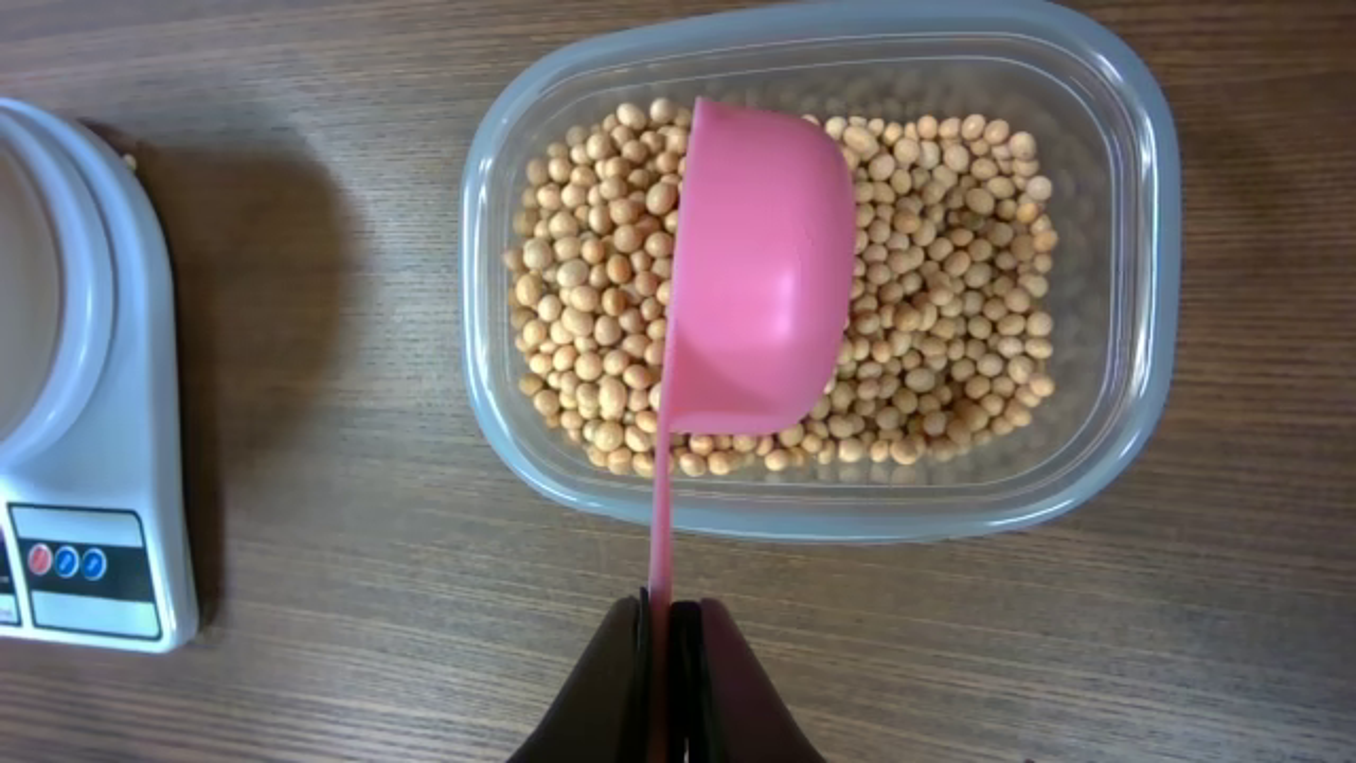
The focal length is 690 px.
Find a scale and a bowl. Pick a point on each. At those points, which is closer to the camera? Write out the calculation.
Scale: at (96, 571), depth ≈ 27.3 cm
Bowl: at (1020, 62), depth ≈ 14.8 cm
Comparison: 14.8 < 27.3
Closer: bowl
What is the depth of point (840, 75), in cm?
16.4
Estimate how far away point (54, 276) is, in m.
0.237
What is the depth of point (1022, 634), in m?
0.216
